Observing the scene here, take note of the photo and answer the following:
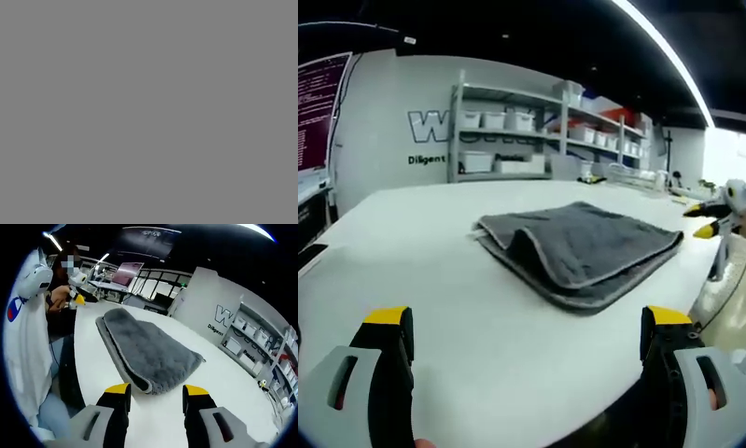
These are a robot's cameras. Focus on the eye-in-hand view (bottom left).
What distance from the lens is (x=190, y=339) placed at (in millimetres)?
684

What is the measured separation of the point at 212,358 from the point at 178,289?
393.6cm

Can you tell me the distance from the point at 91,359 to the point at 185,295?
3.170 meters

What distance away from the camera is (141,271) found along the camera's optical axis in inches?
204.30

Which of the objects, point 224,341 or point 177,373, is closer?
point 177,373

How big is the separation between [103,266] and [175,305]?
5629 millimetres

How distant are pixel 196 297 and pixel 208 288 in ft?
1.539

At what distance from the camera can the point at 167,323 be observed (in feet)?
2.730

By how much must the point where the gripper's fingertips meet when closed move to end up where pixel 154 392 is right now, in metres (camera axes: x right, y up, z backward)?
(-0.012, -0.030, -0.020)

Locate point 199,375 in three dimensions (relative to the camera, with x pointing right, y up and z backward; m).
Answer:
(0.155, -0.121, -0.300)

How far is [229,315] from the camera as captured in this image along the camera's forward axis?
2.059 meters

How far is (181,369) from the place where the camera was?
0.817 feet

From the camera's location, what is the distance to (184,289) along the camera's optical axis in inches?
105.01

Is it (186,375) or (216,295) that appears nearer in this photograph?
(186,375)

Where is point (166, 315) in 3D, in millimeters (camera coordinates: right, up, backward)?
(366, 763, -2946)

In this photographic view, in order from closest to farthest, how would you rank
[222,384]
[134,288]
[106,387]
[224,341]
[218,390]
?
[106,387]
[218,390]
[222,384]
[224,341]
[134,288]

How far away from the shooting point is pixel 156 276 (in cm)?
448.0

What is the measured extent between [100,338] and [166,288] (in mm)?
4591

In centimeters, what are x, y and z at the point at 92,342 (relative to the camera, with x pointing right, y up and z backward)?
(-16.3, -0.6, -22.2)

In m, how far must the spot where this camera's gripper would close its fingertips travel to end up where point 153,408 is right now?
0.065

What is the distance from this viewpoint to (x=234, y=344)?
67.74 inches

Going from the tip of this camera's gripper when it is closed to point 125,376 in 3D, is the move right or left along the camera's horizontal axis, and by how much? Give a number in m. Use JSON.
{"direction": "left", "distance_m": 0.068}

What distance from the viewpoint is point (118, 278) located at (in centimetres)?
70.6

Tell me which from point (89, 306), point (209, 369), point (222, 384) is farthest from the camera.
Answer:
point (89, 306)

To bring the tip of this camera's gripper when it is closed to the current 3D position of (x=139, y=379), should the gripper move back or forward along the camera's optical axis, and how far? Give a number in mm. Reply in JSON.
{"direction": "forward", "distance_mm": 38}

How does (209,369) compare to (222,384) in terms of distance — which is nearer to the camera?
(222,384)

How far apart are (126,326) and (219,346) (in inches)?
87.61
